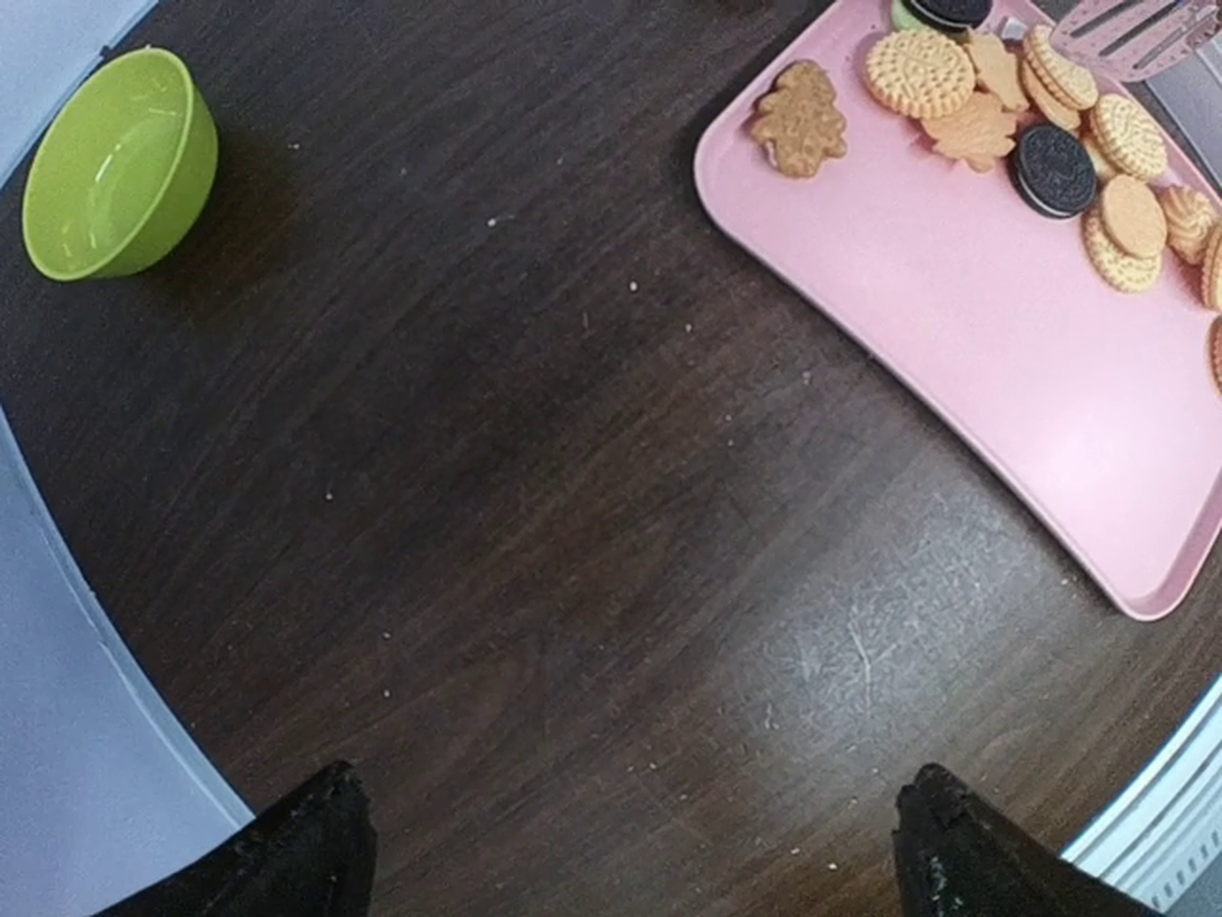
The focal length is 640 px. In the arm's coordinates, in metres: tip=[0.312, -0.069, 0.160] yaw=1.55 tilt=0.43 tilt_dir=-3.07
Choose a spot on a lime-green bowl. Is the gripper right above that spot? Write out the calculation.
Lime-green bowl: at (125, 163)
Going straight down, the gripper lands at: (649, 616)
Gap right in the image ~ -0.265 m
Gap up in the image ~ 0.212 m
Image right, in the arm's axes = (cos(yaw), sin(yaw)) = (cos(1.55), sin(1.55)) = (0.021, 1.000)
Image up, in the arm's axes = (-sin(yaw), cos(yaw)) = (-1.000, 0.021)
Move = gap right * image right + gap up * image up = -0.265 * (0.021, 1.000) + 0.212 * (-1.000, 0.021) = (-0.218, -0.261) m
Target = tip + move = (0.312, -0.069) + (-0.218, -0.261) = (0.094, -0.330) m
Length of the move = sqrt((-0.218)**2 + (-0.261)**2) = 0.340 m
Lined up (within 0.02 m)? 0.340 >= 0.02, so no
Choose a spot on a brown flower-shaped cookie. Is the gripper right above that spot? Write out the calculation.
Brown flower-shaped cookie: at (799, 125)
Going straight down, the gripper lands at: (649, 616)
Gap right in the image ~ 0.059 m
Gap up in the image ~ 0.195 m
Image right, in the arm's axes = (cos(yaw), sin(yaw)) = (cos(1.55), sin(1.55)) = (0.021, 1.000)
Image up, in the arm's axes = (-sin(yaw), cos(yaw)) = (-1.000, 0.021)
Move = gap right * image right + gap up * image up = 0.059 * (0.021, 1.000) + 0.195 * (-1.000, 0.021) = (-0.194, 0.063) m
Target = tip + move = (0.312, -0.069) + (-0.194, 0.063) = (0.118, -0.006) m
Length of the move = sqrt((-0.194)**2 + 0.063**2) = 0.204 m
Lined up (within 0.02 m)? 0.204 >= 0.02, so no
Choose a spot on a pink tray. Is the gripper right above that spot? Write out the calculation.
Pink tray: at (1075, 383)
Going straight down, the gripper lands at: (649, 616)
Gap right in the image ~ 0.190 m
Gap up in the image ~ 0.097 m
Image right, in the arm's axes = (cos(yaw), sin(yaw)) = (cos(1.55), sin(1.55)) = (0.021, 1.000)
Image up, in the arm's axes = (-sin(yaw), cos(yaw)) = (-1.000, 0.021)
Move = gap right * image right + gap up * image up = 0.190 * (0.021, 1.000) + 0.097 * (-1.000, 0.021) = (-0.093, 0.192) m
Target = tip + move = (0.312, -0.069) + (-0.093, 0.192) = (0.219, 0.123) m
Length of the move = sqrt((-0.093)**2 + 0.192**2) = 0.213 m
Lined up (within 0.02 m)? 0.213 >= 0.02, so no
